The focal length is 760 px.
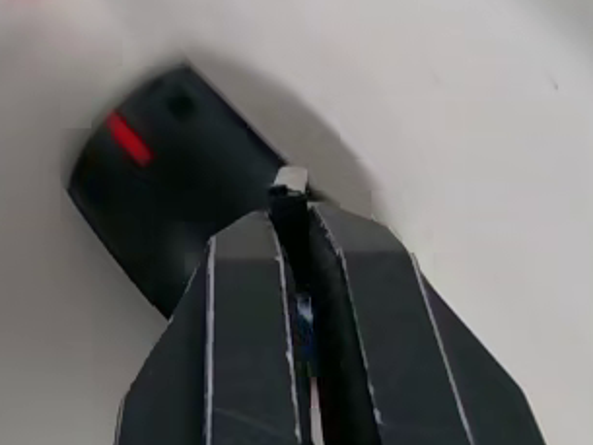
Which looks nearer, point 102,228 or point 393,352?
point 393,352

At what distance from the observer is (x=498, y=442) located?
0.063 m

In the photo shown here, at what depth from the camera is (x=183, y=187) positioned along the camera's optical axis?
21.5cm

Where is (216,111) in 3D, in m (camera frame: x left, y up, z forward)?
(0.024, 0.033, 0.222)

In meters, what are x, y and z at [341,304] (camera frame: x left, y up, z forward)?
(-0.004, -0.008, 0.074)

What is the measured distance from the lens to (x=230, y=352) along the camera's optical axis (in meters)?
0.066

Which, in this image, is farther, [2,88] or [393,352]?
[2,88]

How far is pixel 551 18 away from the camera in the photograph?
0.230m

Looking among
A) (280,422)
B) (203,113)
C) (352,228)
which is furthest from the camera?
(203,113)

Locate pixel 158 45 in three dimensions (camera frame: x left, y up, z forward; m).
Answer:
(0.046, 0.059, 0.248)

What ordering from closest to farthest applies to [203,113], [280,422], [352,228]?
[280,422]
[352,228]
[203,113]

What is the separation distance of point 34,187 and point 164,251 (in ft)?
0.210

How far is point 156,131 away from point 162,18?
0.167ft

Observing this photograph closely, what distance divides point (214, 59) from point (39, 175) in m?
0.071

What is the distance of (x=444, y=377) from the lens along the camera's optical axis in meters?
0.067

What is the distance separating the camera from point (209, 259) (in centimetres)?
7.8

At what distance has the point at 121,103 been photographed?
0.739ft

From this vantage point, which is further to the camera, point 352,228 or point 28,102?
point 28,102

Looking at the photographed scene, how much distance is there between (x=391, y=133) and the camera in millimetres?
234

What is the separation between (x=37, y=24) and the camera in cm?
25.6

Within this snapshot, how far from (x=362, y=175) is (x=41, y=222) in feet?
0.350
